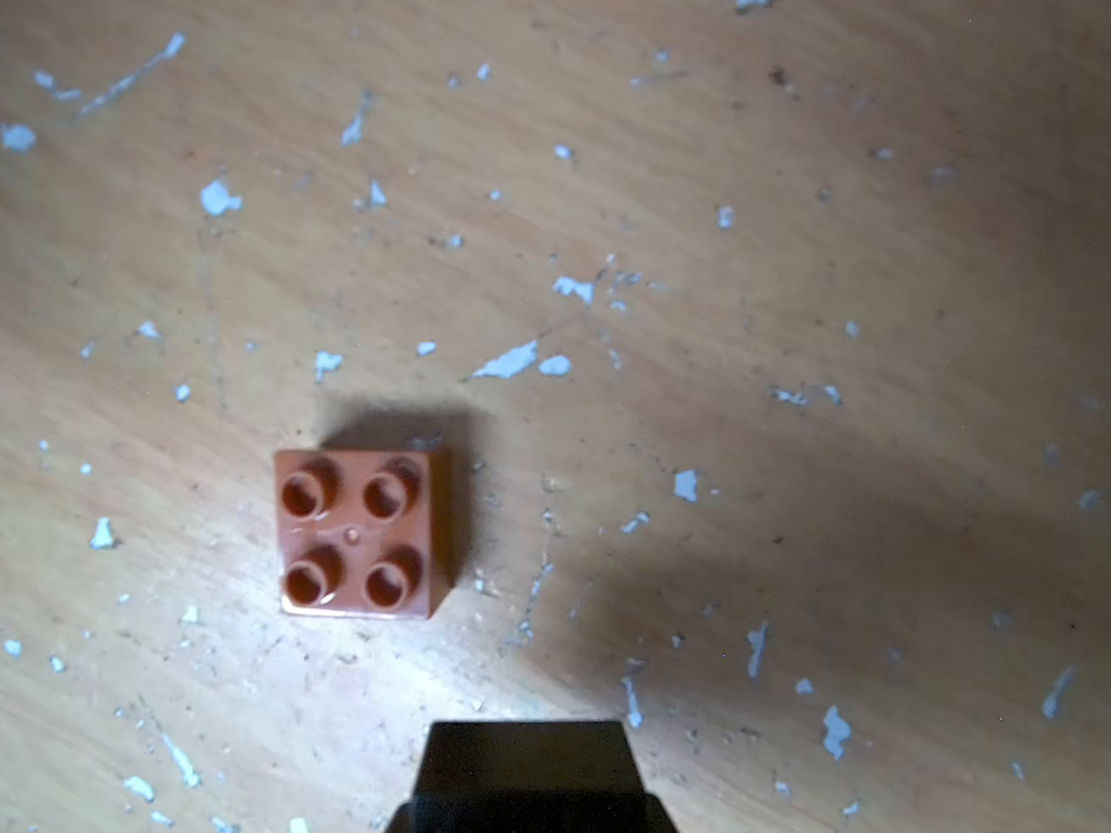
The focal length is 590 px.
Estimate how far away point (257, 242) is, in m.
0.131
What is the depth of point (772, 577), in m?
0.128
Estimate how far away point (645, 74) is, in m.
0.119
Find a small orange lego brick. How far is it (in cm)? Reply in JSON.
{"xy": [355, 500], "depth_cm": 11.5}
